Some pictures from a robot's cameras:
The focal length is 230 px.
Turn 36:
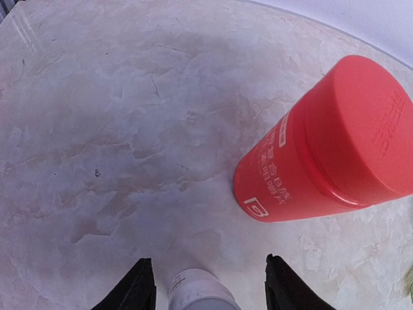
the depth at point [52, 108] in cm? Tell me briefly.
The camera sees point [52, 108] at a depth of 14.8 centimetres.
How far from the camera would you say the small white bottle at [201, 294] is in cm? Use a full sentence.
The camera's distance to the small white bottle at [201, 294] comes out to 7.9 centimetres.
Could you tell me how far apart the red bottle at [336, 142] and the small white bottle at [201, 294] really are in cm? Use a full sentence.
A string stretched from the red bottle at [336, 142] to the small white bottle at [201, 294] would measure 7.3 centimetres.
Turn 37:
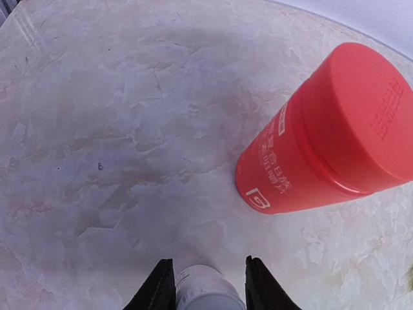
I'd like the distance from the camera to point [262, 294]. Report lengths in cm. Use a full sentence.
Relative to the camera, point [262, 294] sits at a depth of 6.5 centimetres.
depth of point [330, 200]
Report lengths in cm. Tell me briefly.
In camera coordinates, point [330, 200] has a depth of 8.0 centimetres.
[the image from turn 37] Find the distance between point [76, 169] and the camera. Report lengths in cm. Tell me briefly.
The depth at point [76, 169] is 13.9 centimetres.
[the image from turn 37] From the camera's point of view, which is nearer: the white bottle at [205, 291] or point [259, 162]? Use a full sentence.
Of the white bottle at [205, 291] and point [259, 162], the camera is closer to the white bottle at [205, 291].
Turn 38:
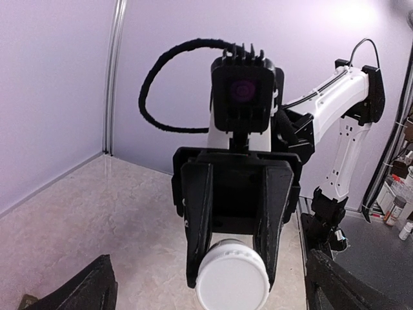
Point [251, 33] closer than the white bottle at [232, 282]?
No
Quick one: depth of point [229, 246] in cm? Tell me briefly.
The camera is separated from point [229, 246] by 9.3 centimetres.
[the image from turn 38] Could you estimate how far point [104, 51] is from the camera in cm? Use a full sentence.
As far as I can tell, point [104, 51] is 68.3 centimetres from the camera.
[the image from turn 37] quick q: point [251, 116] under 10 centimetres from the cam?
No
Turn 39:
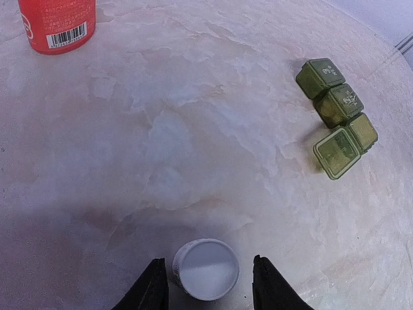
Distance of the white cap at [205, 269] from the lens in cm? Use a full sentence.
The distance between the lens and the white cap at [205, 269] is 8.5 centimetres.
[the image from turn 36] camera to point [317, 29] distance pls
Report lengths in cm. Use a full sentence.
Seen from the camera, point [317, 29] lies at a depth of 23.4 centimetres.
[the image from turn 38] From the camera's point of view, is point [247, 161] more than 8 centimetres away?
Yes
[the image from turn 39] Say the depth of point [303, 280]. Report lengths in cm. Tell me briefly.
The camera is separated from point [303, 280] by 11.6 centimetres.
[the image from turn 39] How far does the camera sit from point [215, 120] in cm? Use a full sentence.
The estimated depth of point [215, 120] from the camera is 13.9 centimetres.
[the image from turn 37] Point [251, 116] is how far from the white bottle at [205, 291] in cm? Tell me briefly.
The white bottle at [205, 291] and point [251, 116] are 12.9 centimetres apart.
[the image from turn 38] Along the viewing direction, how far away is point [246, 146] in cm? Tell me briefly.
The depth of point [246, 146] is 17.6 centimetres.
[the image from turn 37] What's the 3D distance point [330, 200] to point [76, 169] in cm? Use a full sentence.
The vector from point [330, 200] to point [76, 169] has a length of 15.0 centimetres.
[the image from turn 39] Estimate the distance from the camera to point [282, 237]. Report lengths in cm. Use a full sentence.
From where the picture was taken, point [282, 237] is about 12.3 centimetres away.
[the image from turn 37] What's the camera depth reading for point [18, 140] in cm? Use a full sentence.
Relative to the camera, point [18, 140] sits at a depth of 13.8 centimetres.
